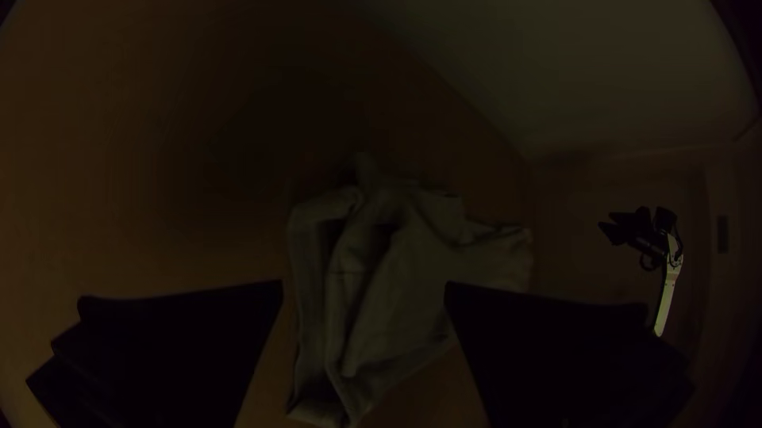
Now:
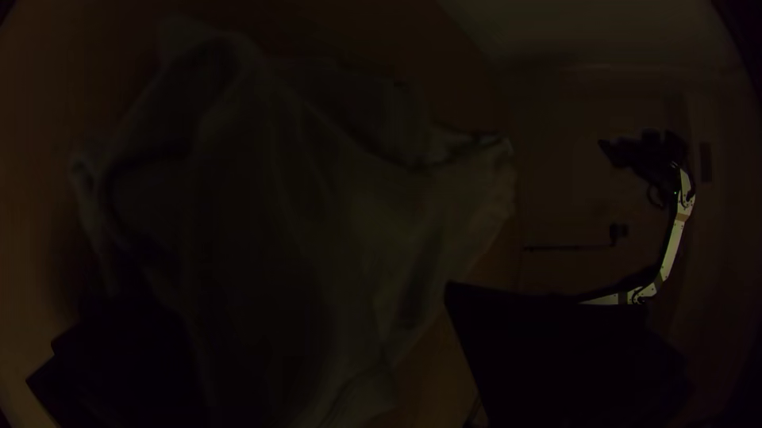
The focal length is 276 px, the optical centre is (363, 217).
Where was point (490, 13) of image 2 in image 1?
[525, 120]
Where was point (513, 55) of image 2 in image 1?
[545, 153]
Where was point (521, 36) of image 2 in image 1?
[550, 136]
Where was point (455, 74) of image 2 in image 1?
[488, 178]
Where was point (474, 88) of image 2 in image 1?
[504, 187]
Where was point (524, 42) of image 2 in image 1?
[553, 141]
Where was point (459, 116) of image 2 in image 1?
[487, 211]
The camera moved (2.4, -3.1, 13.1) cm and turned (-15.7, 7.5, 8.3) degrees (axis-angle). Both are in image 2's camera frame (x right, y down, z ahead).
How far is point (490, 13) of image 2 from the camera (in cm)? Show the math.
Match in image 1: (525, 120)
Lens distortion: too large to triangulate
Estimated depth ≈ 41.8 cm
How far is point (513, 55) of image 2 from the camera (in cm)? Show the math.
Match in image 1: (545, 153)
Lens distortion: too large to triangulate
Estimated depth ≈ 63.2 cm
